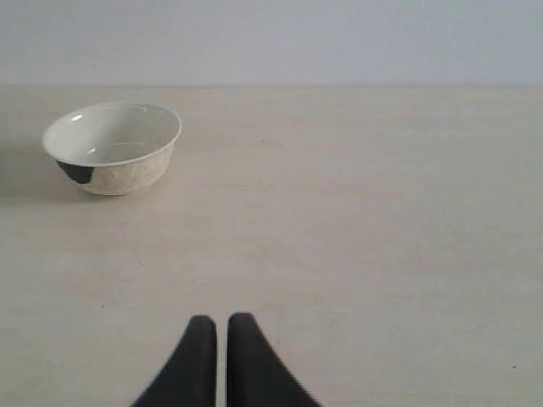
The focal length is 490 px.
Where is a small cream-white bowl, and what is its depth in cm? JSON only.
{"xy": [111, 146], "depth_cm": 50.3}
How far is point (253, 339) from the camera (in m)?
0.10
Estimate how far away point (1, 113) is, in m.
0.62
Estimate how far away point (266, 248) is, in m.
0.40
